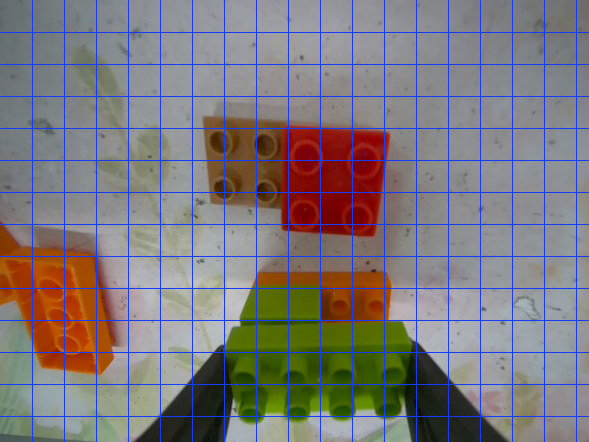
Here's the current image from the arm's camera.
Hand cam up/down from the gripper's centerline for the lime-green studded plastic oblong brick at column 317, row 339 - up
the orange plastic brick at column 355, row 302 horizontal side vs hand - right
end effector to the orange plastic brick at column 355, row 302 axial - 0.023 m
